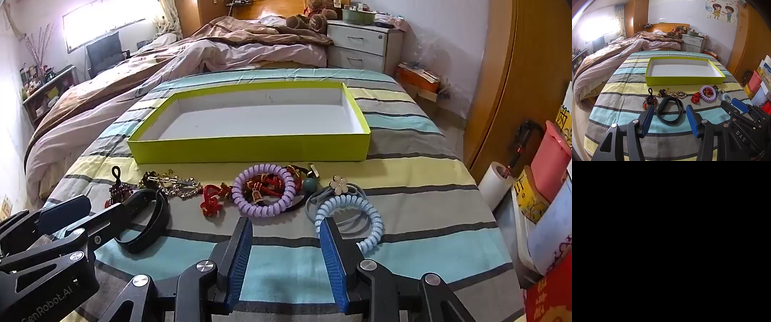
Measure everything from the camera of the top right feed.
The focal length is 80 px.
In the real world, how wide is the red knot at (695, 98)?
A) 0.8 in B) 1.8 in
Answer: A
Give me the depth of the unmade bed at (622, 49).
A) 27.9 in B) 15.3 in C) 50.9 in
Answer: A
Roughly how far is the white nightstand at (692, 43) from the red knot at (695, 98) in the actual scene?
A) 29.5 in B) 50.3 in
Answer: B
Looking at this photo, is the lime-green tray at (684, 81) or the red knot at (695, 98) farther from where the picture was taken?
A) the lime-green tray B) the red knot
Answer: A
